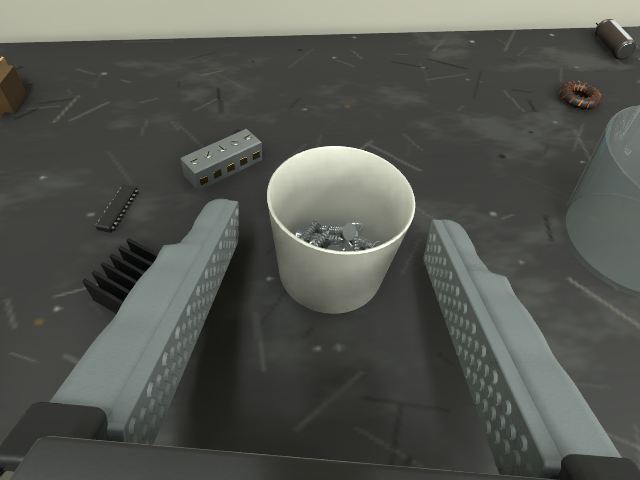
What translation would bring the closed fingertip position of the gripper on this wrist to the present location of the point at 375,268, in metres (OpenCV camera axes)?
(0.014, 0.013, -0.009)

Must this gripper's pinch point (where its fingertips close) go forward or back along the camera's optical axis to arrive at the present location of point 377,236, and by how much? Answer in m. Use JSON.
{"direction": "forward", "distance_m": 0.027}

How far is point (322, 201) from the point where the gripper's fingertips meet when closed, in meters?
0.030

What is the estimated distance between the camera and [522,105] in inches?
11.06

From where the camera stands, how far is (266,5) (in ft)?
1.041

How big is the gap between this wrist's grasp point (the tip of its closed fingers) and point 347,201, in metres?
0.031

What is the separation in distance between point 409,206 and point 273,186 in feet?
0.161

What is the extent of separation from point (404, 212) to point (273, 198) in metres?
0.048

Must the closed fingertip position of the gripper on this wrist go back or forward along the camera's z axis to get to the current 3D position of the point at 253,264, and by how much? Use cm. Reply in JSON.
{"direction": "forward", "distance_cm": 2.7}

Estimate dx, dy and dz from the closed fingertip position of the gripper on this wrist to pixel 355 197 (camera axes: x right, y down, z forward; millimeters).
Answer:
(10, -14, 24)

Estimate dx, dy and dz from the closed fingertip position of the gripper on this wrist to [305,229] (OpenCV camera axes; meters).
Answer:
(-0.011, -0.001, 0.035)

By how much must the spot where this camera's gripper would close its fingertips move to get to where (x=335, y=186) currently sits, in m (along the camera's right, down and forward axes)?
(0.002, -0.019, 0.022)

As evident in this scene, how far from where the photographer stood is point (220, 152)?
8.62 inches

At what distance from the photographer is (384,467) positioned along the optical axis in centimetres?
6.0

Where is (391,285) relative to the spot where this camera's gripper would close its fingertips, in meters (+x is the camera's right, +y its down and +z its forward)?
(0.025, 0.023, 0.025)

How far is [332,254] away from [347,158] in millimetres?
50

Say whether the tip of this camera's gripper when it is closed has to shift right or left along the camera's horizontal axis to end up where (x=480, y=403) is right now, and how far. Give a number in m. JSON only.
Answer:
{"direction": "right", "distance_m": 0.031}

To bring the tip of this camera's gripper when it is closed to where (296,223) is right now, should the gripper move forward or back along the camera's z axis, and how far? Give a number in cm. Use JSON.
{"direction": "forward", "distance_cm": 2.8}

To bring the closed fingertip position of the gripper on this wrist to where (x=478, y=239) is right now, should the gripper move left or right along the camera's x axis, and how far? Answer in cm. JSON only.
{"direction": "right", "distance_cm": 6.8}

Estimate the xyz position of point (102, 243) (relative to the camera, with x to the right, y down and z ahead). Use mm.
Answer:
(-93, 2, 196)
